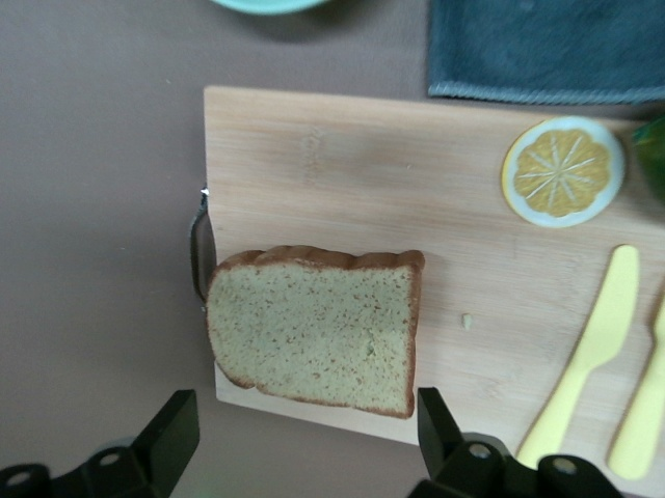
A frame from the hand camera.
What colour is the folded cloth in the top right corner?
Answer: The cloth is dark blue.
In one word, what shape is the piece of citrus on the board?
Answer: Round
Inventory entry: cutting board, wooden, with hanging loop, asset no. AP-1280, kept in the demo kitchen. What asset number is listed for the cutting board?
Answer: The cutting board's asset number is AP-1280.
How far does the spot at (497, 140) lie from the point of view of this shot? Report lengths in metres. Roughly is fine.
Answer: 0.21 m
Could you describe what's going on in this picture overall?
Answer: A light wooden board lies on a grey surface, with food and a pair of pale yellow utensils set out on it. A cloth and the edge of a light turquoise item show at the top. Black gripper fingers reach in from the bottom of the view.
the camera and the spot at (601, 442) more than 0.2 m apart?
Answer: Yes
